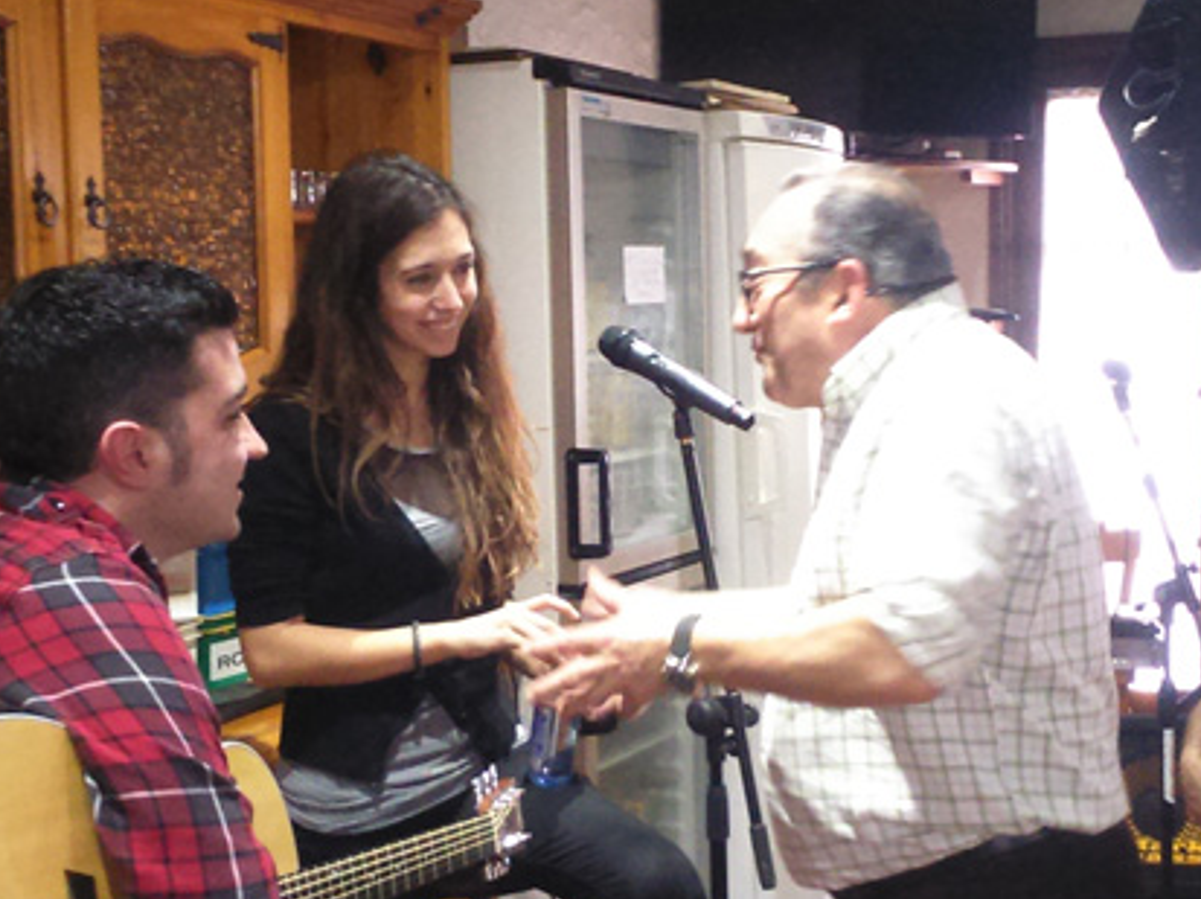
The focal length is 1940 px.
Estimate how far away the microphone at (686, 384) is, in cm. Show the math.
Opposite edges: (601, 332), (746, 431)
Real size across the view ≈ 21.2 cm
Size in the image = sqrt((746 - 601)^2 + (431 - 332)^2) = 176 px
Distance from the camera = focal length * real size / size in the image = 1940 * 21.2 / 176 = 233.7 cm
